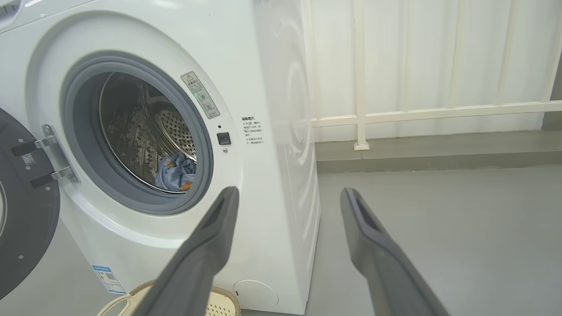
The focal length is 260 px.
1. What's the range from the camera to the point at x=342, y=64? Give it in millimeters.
1094mm
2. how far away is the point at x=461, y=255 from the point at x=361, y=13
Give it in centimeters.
89.3cm
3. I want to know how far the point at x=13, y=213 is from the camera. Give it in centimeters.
47.9cm
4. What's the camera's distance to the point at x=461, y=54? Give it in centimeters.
100.8cm
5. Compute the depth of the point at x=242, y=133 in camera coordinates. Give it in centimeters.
41.7cm
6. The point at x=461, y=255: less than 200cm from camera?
yes
